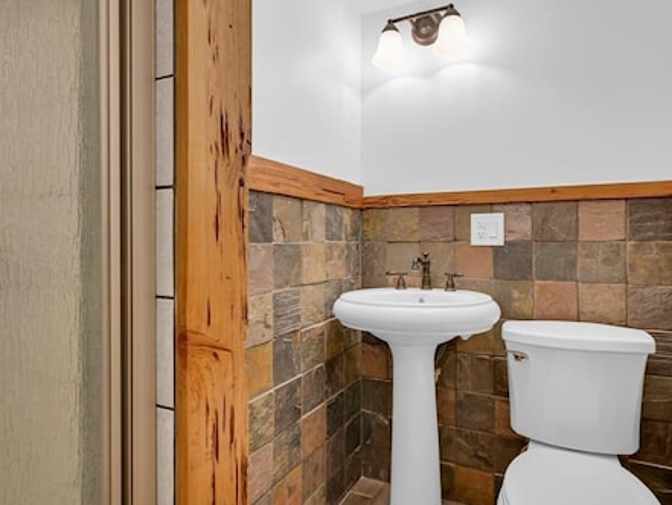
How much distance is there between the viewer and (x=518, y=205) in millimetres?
1556

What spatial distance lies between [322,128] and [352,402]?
115 centimetres

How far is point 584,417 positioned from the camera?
1.26 m

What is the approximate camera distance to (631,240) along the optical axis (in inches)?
54.4

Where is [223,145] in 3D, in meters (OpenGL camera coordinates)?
(-0.21, 0.21, -0.81)

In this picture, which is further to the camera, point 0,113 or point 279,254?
point 279,254

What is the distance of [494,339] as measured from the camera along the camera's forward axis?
1589 mm

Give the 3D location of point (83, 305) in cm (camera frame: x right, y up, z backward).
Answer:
(-41, -9, -72)

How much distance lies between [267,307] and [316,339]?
12.7 inches

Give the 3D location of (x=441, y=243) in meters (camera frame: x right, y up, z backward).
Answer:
(0.45, 0.04, -1.70)

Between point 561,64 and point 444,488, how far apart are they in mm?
1765

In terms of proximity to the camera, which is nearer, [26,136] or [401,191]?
[26,136]

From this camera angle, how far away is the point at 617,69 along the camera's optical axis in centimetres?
141

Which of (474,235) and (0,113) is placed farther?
(474,235)

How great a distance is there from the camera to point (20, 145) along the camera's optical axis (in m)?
0.64

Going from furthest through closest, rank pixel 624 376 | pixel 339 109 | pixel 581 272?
pixel 339 109, pixel 581 272, pixel 624 376

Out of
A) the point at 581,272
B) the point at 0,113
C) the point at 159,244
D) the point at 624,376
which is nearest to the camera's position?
the point at 0,113

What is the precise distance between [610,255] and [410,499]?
1118 millimetres

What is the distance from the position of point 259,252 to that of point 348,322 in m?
0.36

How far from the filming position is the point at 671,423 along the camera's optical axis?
4.40 feet

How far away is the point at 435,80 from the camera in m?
1.73

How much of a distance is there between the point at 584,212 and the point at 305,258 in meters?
1.05

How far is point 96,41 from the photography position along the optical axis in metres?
0.71
